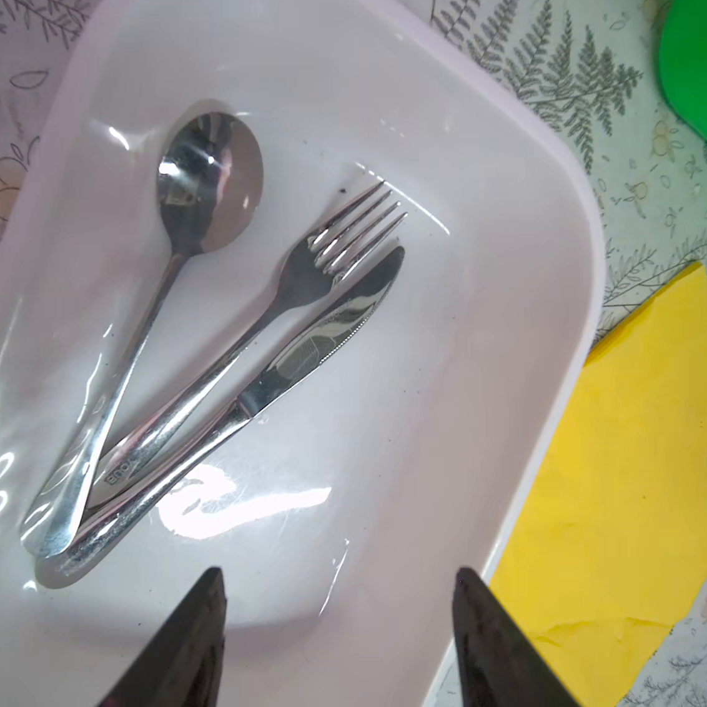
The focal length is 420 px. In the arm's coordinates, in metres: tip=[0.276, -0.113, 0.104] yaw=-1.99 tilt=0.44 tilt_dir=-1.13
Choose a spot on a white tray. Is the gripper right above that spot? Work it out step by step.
White tray: pixel (369, 489)
Going straight down, the gripper lands at: (274, 444)
Offset right in the picture: about 0.045 m
Offset up in the picture: about -0.026 m
Picture right, in the arm's axes = (cos(yaw), sin(yaw)) = (cos(-1.99), sin(-1.99)) = (-0.407, -0.913)
Picture up, in the arm's axes = (-sin(yaw), cos(yaw)) = (0.913, -0.407)
Move = offset right * picture right + offset up * picture up = 0.045 * (-0.407, -0.913) + (-0.026) * (0.913, -0.407) = (-0.042, -0.031) m
Goal = tip + move = (0.276, -0.113) + (-0.042, -0.031) = (0.234, -0.144) m
Distance to move = sqrt((-0.042)^2 + (-0.031)^2) = 0.052 m
Lined up (within 0.02 m)? 0.052 >= 0.02, so no
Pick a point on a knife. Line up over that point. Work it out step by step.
Knife: pixel (323, 336)
Going straight down, the gripper lands at: (274, 444)
Offset right in the picture: about 0.022 m
Offset up in the picture: about 0.044 m
Picture right, in the arm's axes = (cos(yaw), sin(yaw)) = (cos(-1.99), sin(-1.99)) = (-0.407, -0.913)
Picture up, in the arm's axes = (-sin(yaw), cos(yaw)) = (0.913, -0.407)
Move = offset right * picture right + offset up * picture up = 0.022 * (-0.407, -0.913) + 0.044 * (0.913, -0.407) = (0.031, -0.038) m
Goal = tip + move = (0.276, -0.113) + (0.031, -0.038) = (0.307, -0.151) m
Distance to move = sqrt(0.031^2 + (-0.038)^2) = 0.049 m
Lined up to begin with (within 0.02 m)? 0.049 >= 0.02, so no
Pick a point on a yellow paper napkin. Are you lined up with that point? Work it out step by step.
Yellow paper napkin: pixel (644, 502)
Going straight down, the gripper lands at: (274, 444)
Offset right in the picture: about 0.227 m
Offset up in the picture: about -0.058 m
Picture right, in the arm's axes = (cos(yaw), sin(yaw)) = (cos(-1.99), sin(-1.99)) = (-0.407, -0.913)
Picture up, in the arm's axes = (-sin(yaw), cos(yaw)) = (0.913, -0.407)
Move = offset right * picture right + offset up * picture up = 0.227 * (-0.407, -0.913) + (-0.058) * (0.913, -0.407) = (-0.145, -0.184) m
Goal = tip + move = (0.276, -0.113) + (-0.145, -0.184) = (0.131, -0.297) m
Distance to move = sqrt((-0.145)^2 + (-0.184)^2) = 0.234 m
Lined up (within 0.02 m)? 0.234 >= 0.02, so no
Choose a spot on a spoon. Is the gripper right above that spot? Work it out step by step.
Spoon: pixel (211, 167)
Going straight down, the gripper lands at: (274, 444)
Offset right in the picture: about -0.023 m
Offset up in the picture: about 0.103 m
Picture right, in the arm's axes = (cos(yaw), sin(yaw)) = (cos(-1.99), sin(-1.99)) = (-0.407, -0.913)
Picture up, in the arm's axes = (-sin(yaw), cos(yaw)) = (0.913, -0.407)
Move = offset right * picture right + offset up * picture up = -0.023 * (-0.407, -0.913) + 0.103 * (0.913, -0.407) = (0.103, -0.021) m
Goal = tip + move = (0.276, -0.113) + (0.103, -0.021) = (0.379, -0.134) m
Distance to move = sqrt(0.103^2 + (-0.021)^2) = 0.105 m
Lined up (within 0.02 m)? 0.105 >= 0.02, so no
